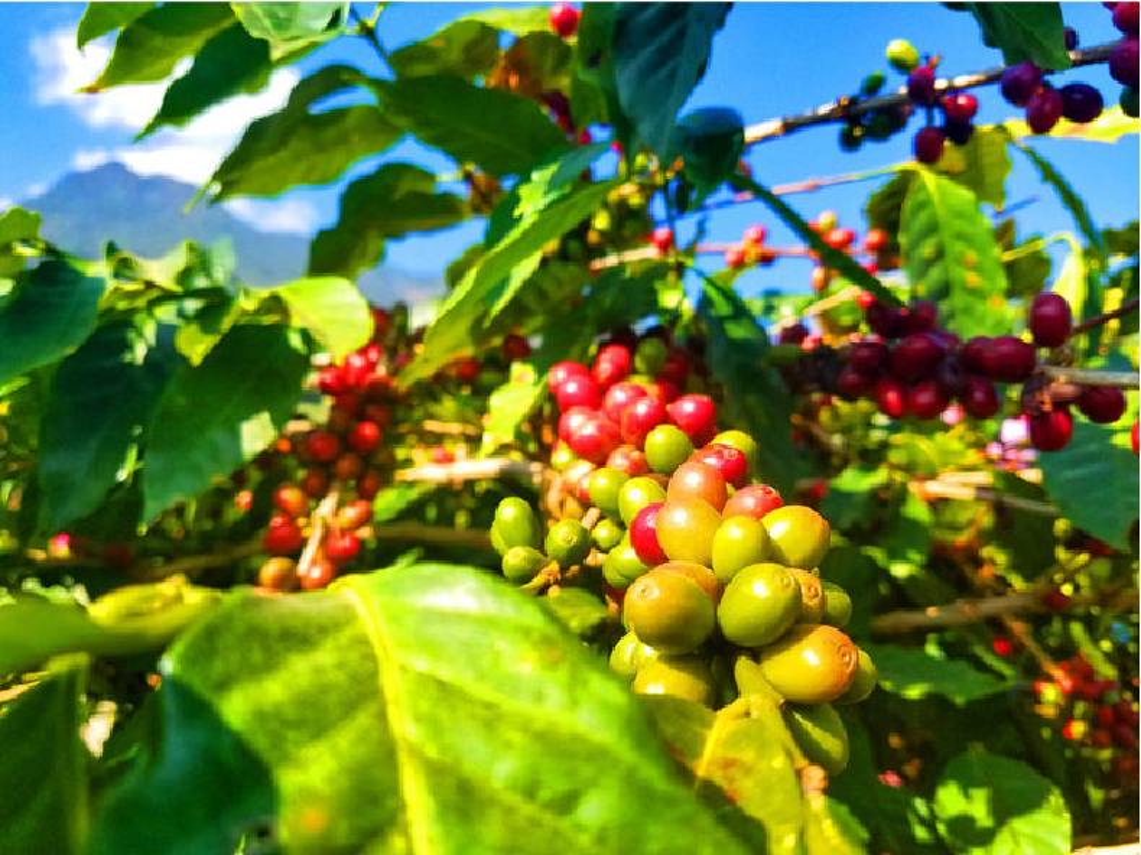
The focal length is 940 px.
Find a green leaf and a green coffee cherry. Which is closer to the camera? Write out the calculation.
Green leaf: at (405, 732), depth ≈ 11.0 cm
Green coffee cherry: at (669, 613), depth ≈ 13.6 cm
Depths: 11.0 < 13.6
Closer: green leaf
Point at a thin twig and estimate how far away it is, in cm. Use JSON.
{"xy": [896, 97], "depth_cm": 34.6}
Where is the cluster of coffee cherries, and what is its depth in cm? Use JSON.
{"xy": [691, 553], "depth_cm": 15.3}
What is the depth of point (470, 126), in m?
0.319
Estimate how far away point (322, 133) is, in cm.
35.7
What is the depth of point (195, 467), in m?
0.266
